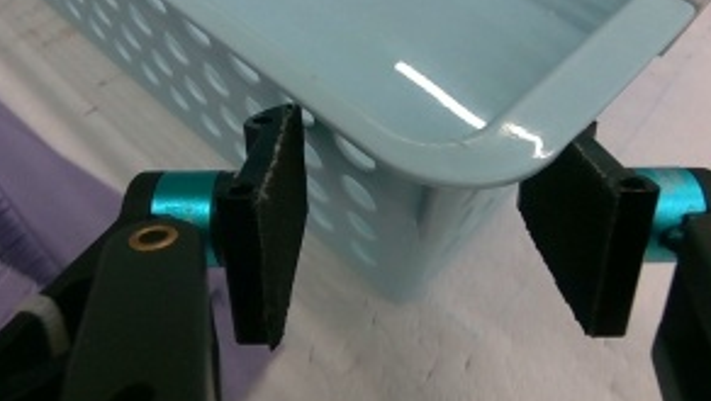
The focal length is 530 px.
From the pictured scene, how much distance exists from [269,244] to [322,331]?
73 mm

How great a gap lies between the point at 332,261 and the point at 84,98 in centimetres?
11.0

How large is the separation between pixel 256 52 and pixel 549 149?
6.0cm

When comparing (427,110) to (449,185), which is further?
(427,110)

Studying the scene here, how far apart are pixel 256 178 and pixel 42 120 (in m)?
0.142

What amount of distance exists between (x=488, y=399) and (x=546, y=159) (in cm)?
7.7

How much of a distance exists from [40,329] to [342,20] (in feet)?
0.574

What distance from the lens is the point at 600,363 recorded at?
143 millimetres

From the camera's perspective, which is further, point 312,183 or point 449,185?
point 312,183

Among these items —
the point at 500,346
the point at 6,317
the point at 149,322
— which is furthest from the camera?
the point at 500,346

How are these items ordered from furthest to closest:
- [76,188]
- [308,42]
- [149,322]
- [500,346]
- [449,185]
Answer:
[308,42], [76,188], [500,346], [449,185], [149,322]

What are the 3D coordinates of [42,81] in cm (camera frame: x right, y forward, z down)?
(-11.4, 19.3, -4.4)

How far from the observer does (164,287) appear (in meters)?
0.065

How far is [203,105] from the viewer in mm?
159

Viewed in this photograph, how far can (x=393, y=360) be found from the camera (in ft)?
0.470

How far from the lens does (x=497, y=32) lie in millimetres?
212

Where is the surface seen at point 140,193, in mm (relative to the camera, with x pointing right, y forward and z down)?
(-35, 87, -1)

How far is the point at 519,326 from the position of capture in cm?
14.8

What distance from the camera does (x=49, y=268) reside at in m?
0.150

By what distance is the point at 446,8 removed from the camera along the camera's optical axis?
0.219m

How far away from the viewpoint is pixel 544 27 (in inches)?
8.40

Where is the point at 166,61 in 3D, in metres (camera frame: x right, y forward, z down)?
(-0.057, 0.159, -0.042)

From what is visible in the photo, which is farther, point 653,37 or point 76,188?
point 76,188
